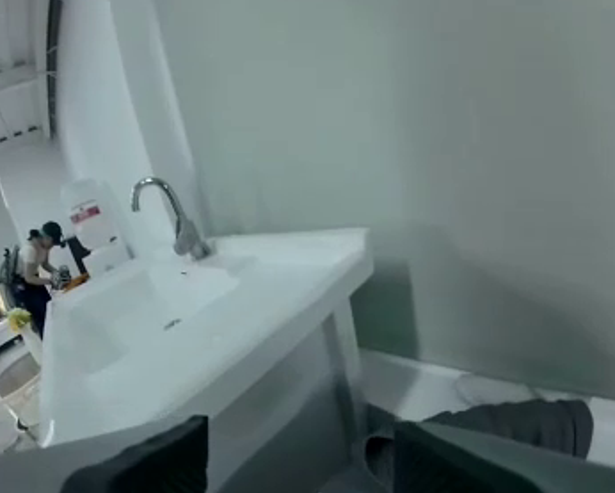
How far is point (443, 161) away from point (352, 114), in meters? Tell me briefly. Answer: About 0.204 meters apart.
Tell me whether point (114, 210) is closer to the camera than point (219, 169). True or false? Answer: false
Compute the depth of point (443, 161) in camera coordinates. [meters] Tell me briefly. Answer: I'd say 0.458 meters.
Tell me how far into the scene point (125, 182) sits, measured from the camera. [meters] Tell me briefly. Answer: I'd say 1.191 meters.
How far does the camera sit from point (352, 114), in meters? Tell me briefly. Answer: The camera is 0.540 meters from point (352, 114).
